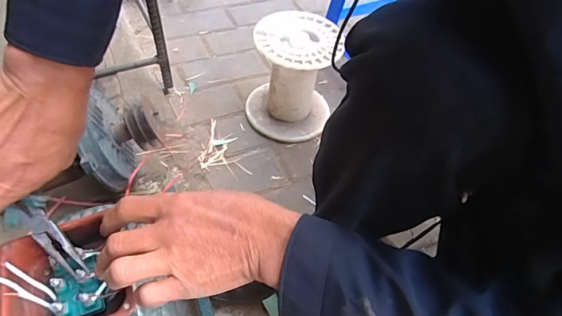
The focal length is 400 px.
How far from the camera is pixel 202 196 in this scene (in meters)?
0.327

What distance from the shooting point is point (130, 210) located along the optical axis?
1.095ft

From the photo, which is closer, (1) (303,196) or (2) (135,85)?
(2) (135,85)

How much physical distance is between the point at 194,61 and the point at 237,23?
0.251m

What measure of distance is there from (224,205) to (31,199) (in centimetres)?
16.7

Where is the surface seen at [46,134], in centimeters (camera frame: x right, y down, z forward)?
(-18.7, -1.9, 31.8)

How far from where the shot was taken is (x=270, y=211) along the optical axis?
0.320 m

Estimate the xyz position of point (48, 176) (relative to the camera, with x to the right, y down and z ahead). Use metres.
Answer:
(-0.197, 0.016, 0.335)

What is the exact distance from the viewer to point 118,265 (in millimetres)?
290

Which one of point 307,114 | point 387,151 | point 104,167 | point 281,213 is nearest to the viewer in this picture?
point 387,151

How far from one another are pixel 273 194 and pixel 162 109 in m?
0.308

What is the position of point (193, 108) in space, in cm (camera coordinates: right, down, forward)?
(-23.3, -13.1, 107.3)

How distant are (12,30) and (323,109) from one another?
866 mm

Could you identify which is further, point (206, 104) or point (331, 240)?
point (206, 104)

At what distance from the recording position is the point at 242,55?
4.099ft

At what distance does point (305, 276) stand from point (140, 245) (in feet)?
0.429

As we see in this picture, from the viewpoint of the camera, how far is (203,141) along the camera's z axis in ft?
3.307

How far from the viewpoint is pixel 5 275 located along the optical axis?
0.319 metres

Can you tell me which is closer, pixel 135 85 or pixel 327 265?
pixel 327 265

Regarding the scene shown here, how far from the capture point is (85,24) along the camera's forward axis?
29.4 centimetres

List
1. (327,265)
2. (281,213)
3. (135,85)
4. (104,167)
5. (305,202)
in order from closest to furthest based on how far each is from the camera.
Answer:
(327,265) < (281,213) < (104,167) < (135,85) < (305,202)

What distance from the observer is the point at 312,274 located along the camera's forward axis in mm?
290

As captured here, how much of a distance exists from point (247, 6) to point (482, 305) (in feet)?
4.492
